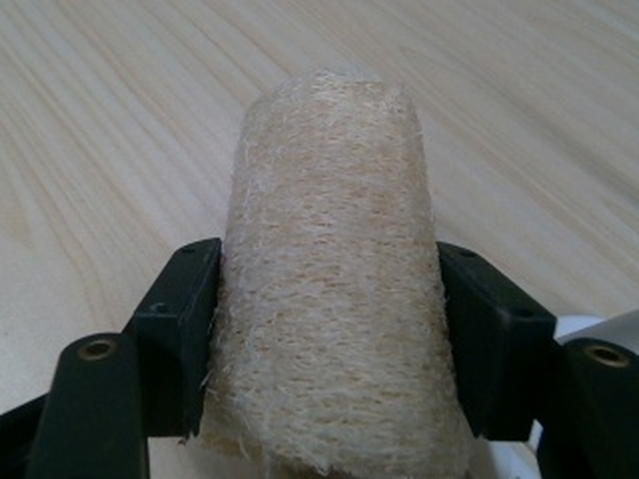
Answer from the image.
What's the distance to the beige loofah roll at (336, 290) from the camera position in centimeters? Number only.

7.8

What depth would a depth sensor at the camera report for the spot at pixel (500, 220) in centimeters? Number only.

15.8

i need the depth for the spot at pixel (264, 294)
[centimeters] Number only.

7.9

Looking at this photo, what's the depth of the spot at pixel (582, 186) in centimeters? Number only.

17.2

Measure how much further back the spot at pixel (422, 54) is relative to the spot at pixel (534, 326). [centimeters] Number only.

11.9

Which would the camera see as farther away: the spot at pixel (124, 152) or the spot at pixel (416, 238)?

spot at pixel (124, 152)

Please estimate how far the spot at pixel (582, 186) lies from the beige loofah roll at (336, 290). [centimeters] Number only.

13.6

